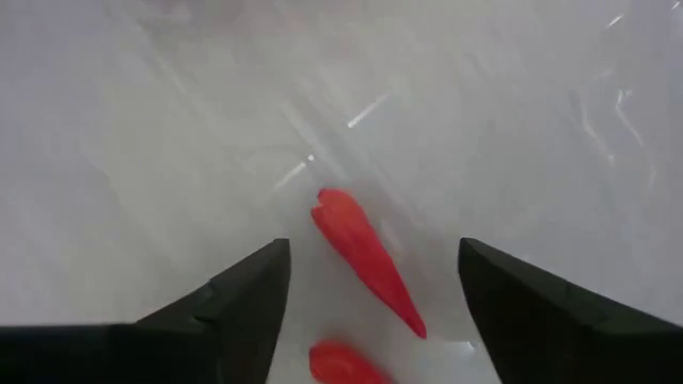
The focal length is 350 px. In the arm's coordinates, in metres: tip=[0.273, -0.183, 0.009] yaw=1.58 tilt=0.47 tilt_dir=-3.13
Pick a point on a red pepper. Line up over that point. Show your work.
Red pepper: pixel (339, 218)
Where the gripper would land: (376, 252)
Error right in the picture: about -0.012 m
Error up in the picture: about 0.011 m
Picture right, in the arm's axes = (cos(yaw), sin(yaw)) = (cos(1.58), sin(1.58)) = (-0.009, 1.000)
Picture up, in the arm's axes = (-sin(yaw), cos(yaw)) = (-1.000, -0.009)
Move = error right * picture right + error up * picture up = -0.012 * (-0.009, 1.000) + 0.011 * (-1.000, -0.009) = (-0.011, -0.012) m
New position = tip + move = (0.273, -0.183) + (-0.011, -0.012) = (0.262, -0.195) m
Distance to move = sqrt((-0.011)^2 + (-0.012)^2) = 0.016 m
Lined up to begin with (within 0.02 m)? 0.016 < 0.02, so yes
